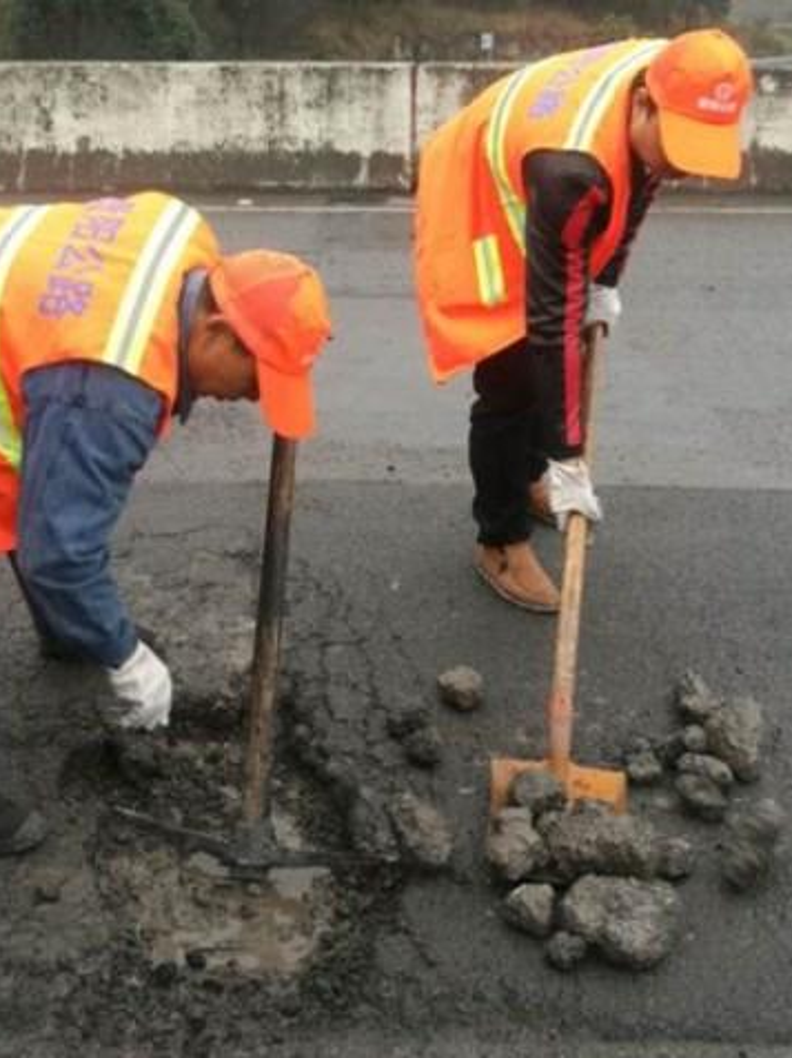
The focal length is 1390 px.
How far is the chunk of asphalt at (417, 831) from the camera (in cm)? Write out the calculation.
Opposite edges: (407, 791), (436, 871)
Real span ≈ 17.9 cm
Span in the image = √((436 - 407)² + (871 - 791)²) = 85 px
Depth = focal length · real span / span in the image = 1390 · 17.9 / 85 = 292.7 cm
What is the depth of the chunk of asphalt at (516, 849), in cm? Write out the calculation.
Opposite edges: (516, 807), (516, 883)
Real span ≈ 15.5 cm
Span in the image = 883 - 807 = 76 px
Depth = focal length · real span / span in the image = 1390 · 15.5 / 76 = 283.5 cm
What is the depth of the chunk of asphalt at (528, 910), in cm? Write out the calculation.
Opposite edges: (500, 907), (557, 907)
Real span ≈ 11.2 cm
Span in the image = 557 - 500 = 57 px
Depth = focal length · real span / span in the image = 1390 · 11.2 / 57 = 273.1 cm
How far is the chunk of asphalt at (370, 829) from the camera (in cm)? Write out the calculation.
Opposite edges: (362, 785), (378, 861)
Real span ≈ 16.8 cm
Span in the image = √((378 - 362)² + (861 - 785)²) = 78 px
Depth = focal length · real span / span in the image = 1390 · 16.8 / 78 = 299.4 cm
